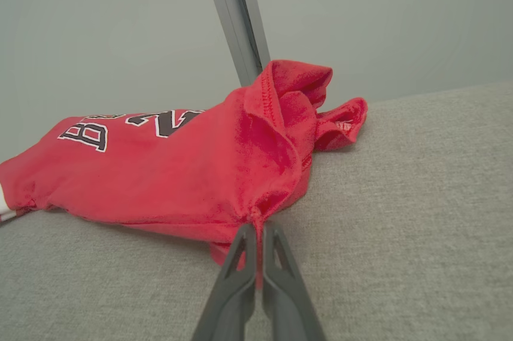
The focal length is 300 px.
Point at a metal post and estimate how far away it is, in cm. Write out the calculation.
Position in the image: (236, 19)
Edges: (222, 26), (260, 14)
Apparent size = √((260 − 222)² + (26 − 14)²) = 40 px
Real size ≈ 6.8 cm
Distance = focal length × real size / apparent size = 300 × 6.8 / 40 = 51.0 cm
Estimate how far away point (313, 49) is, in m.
0.50
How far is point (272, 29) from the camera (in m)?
0.49
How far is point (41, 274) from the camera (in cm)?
18.3
